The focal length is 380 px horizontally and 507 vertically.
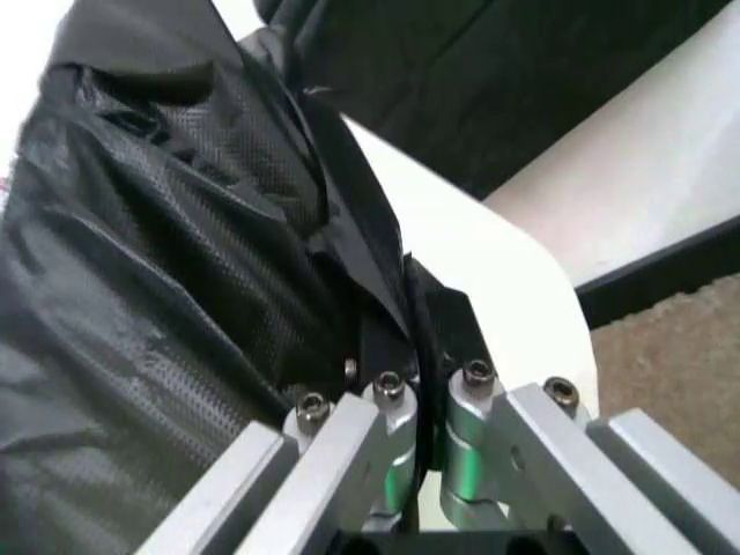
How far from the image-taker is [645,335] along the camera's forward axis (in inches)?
16.26

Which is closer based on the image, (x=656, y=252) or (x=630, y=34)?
(x=630, y=34)

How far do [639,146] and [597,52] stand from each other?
102 mm

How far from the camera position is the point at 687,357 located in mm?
371

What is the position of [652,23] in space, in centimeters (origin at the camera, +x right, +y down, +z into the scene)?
(22.3, -14.9, 28.6)

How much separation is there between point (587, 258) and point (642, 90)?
15.3 cm

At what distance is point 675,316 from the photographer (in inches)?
15.68

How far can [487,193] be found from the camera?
0.388 metres

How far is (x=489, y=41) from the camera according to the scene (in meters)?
0.310

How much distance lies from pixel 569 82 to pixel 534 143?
49mm

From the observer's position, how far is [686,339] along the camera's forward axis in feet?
1.246

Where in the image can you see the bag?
(174,231)

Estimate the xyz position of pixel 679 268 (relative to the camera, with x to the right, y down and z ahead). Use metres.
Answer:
(0.342, -0.010, 0.401)

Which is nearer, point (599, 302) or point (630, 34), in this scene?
point (630, 34)

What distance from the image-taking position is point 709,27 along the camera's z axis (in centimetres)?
29.3

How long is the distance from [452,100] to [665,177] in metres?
0.221

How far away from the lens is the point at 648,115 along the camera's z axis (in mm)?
338

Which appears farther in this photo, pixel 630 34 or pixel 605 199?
pixel 605 199
